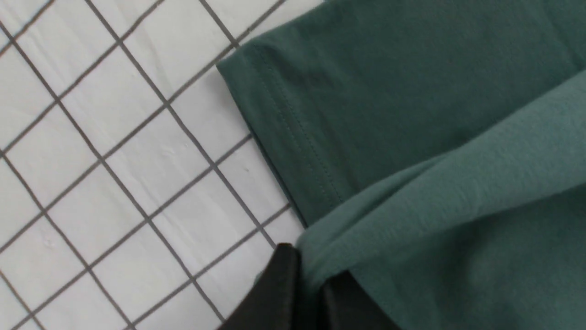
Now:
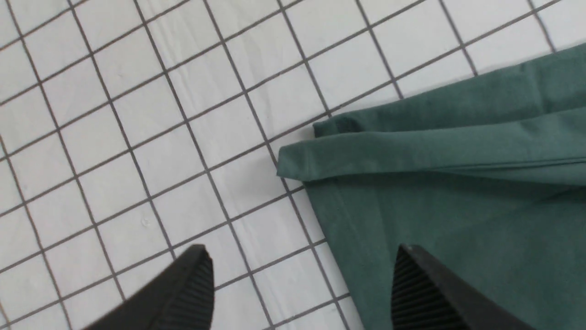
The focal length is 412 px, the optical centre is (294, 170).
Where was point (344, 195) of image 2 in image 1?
[281, 150]
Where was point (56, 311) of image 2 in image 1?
out of view
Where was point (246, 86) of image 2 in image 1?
[118, 33]
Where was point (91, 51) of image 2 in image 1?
out of view
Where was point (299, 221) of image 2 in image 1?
[233, 196]
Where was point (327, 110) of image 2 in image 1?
[232, 40]
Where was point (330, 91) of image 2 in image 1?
[229, 12]
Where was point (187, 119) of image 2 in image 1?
[57, 97]
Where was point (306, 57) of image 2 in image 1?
out of view
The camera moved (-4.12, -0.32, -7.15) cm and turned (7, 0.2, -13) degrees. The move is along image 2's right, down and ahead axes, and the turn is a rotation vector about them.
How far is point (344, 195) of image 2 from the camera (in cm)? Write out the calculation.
In image 1: (281, 150)
Lens distortion: small
Corrected for the turn = (281, 150) rotated by (-7, -0.2, 13) degrees = (279, 197)
Shift in x = 279 - 344 = -65 px
Pixels from centre = 279 - 294 = -15 px
Depth = (focal length * move right - pixels from centre * move ahead) / shift = (412 * (-4.12) - (-15) * (-7.15)) / (-65) = (-1697.44 - 107.25) / (-65) = -1804.69 / (-65) = 27.8 cm
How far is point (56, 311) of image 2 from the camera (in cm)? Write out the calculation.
In image 1: out of view, so can't triangulate
Depth by eye ~ 31.2 cm
